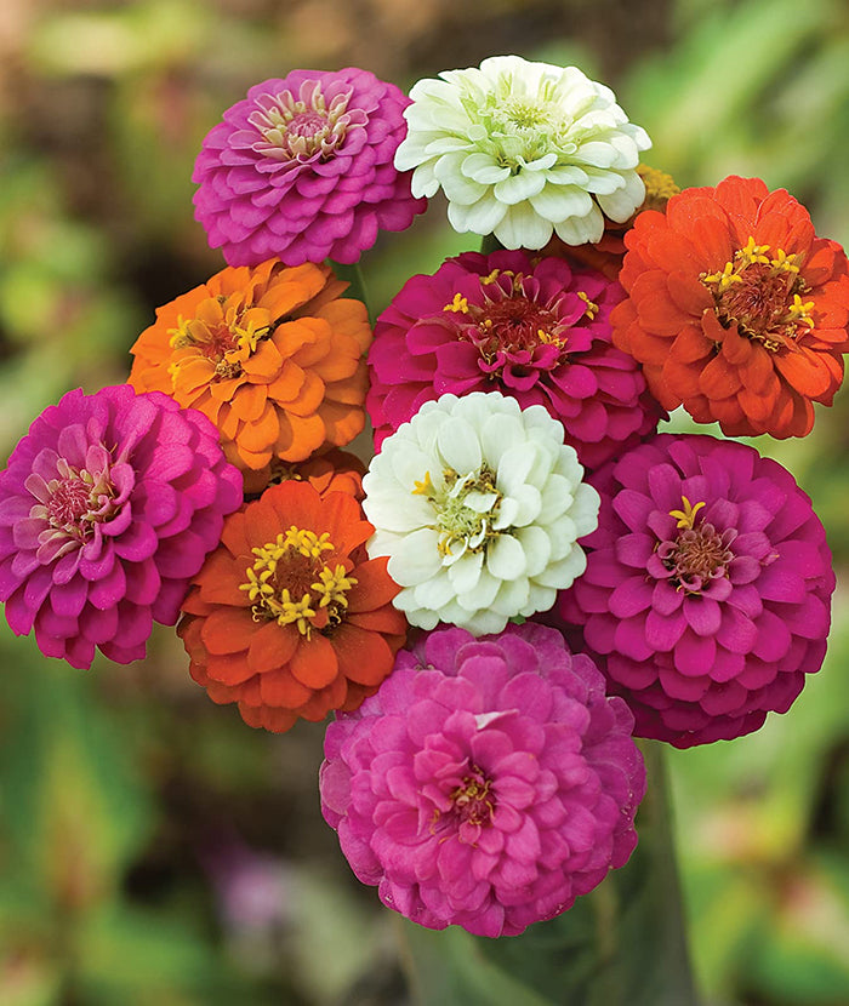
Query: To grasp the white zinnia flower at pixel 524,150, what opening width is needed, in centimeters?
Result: 5.0 centimeters
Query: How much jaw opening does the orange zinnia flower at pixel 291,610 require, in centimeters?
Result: 4.8 centimeters
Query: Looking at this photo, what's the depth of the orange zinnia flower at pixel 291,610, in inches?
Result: 13.5 inches
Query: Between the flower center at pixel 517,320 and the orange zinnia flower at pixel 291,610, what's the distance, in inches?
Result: 3.0 inches
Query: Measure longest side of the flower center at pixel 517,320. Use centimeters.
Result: 3.1 centimeters
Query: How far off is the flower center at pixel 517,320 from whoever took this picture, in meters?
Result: 0.361 meters
